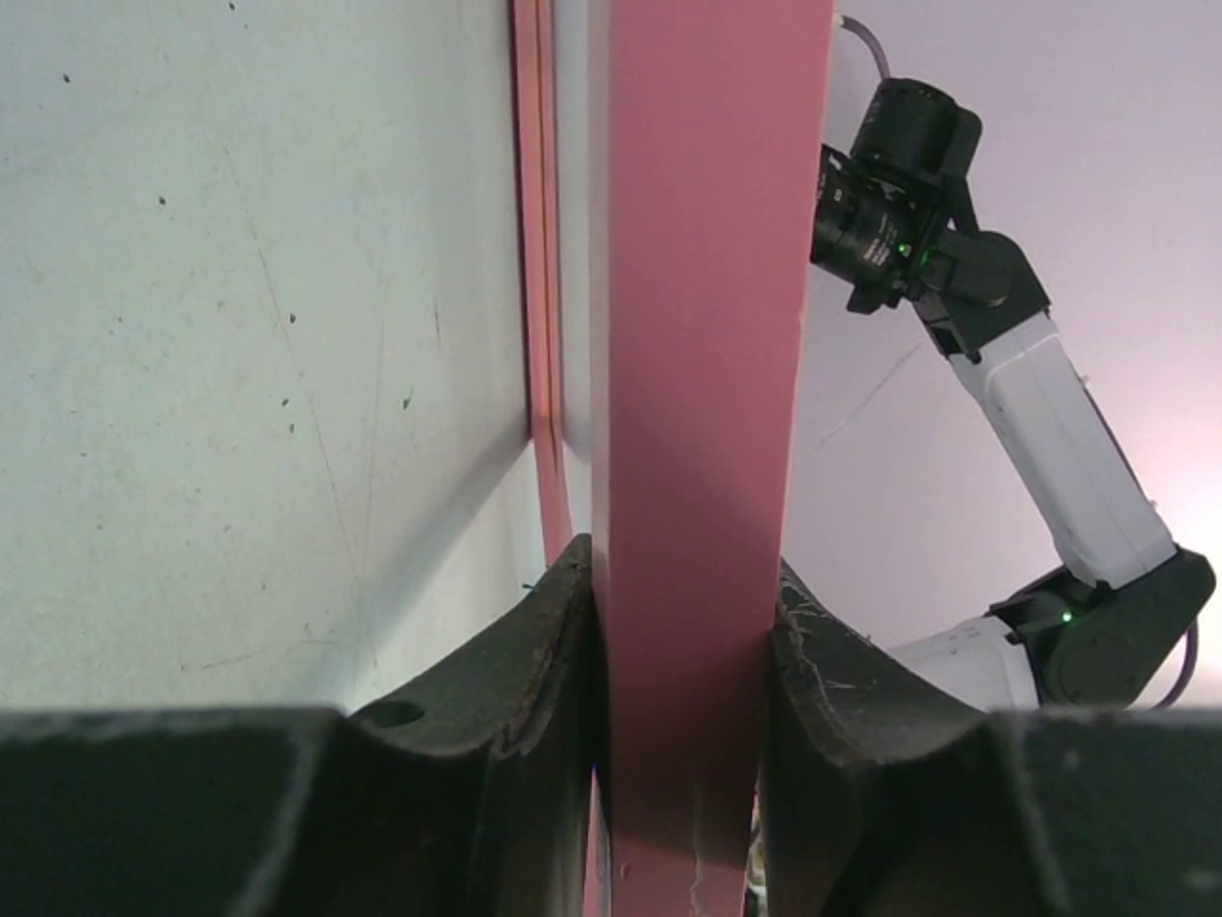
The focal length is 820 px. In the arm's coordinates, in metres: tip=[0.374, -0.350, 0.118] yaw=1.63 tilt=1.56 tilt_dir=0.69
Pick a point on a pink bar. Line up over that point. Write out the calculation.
Pink bar: at (716, 85)
Spot straight below the gripper: (101, 550)
Gap right in the image ~ 0.069 m
Gap up in the image ~ 0.061 m
Image right, in the arm's axes = (cos(yaw), sin(yaw)) = (cos(1.63), sin(1.63)) = (-0.059, 0.998)
Image up, in the arm's axes = (-sin(yaw), cos(yaw)) = (-0.998, -0.059)
Move = gap right * image right + gap up * image up = 0.069 * (-0.059, 0.998) + 0.061 * (-0.998, -0.059) = (-0.065, 0.065) m
Goal = tip + move = (0.374, -0.350) + (-0.065, 0.065) = (0.309, -0.285) m
Length of the move = sqrt((-0.065)**2 + 0.065**2) = 0.092 m
Already lined up (within 0.02 m)? 0.092 >= 0.02, so no
